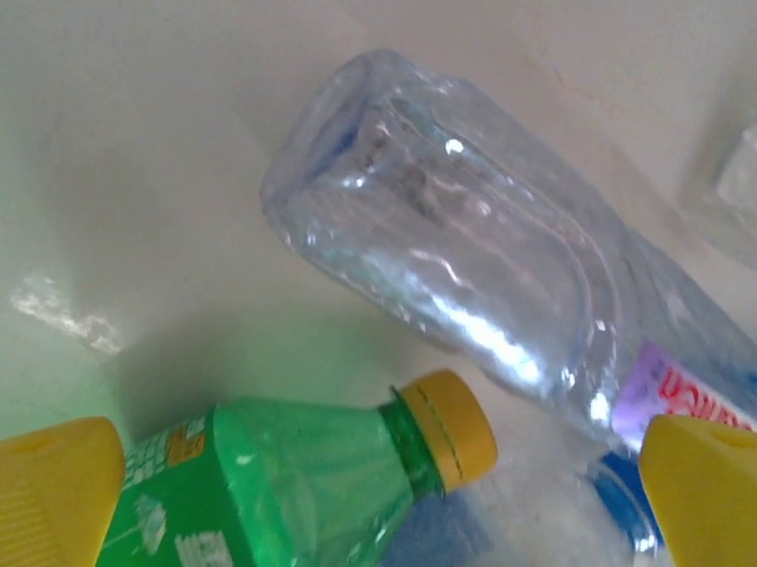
(1) If the gripper moved a little to the left in this view, would it get closer to the green label at (174, 520)?
1) yes
2) no
Solution: 1
(2) Would you disagree or agree with calling it a mistake to say the green label at (174, 520) is right of the gripper from the camera's view?
1) disagree
2) agree
Solution: 2
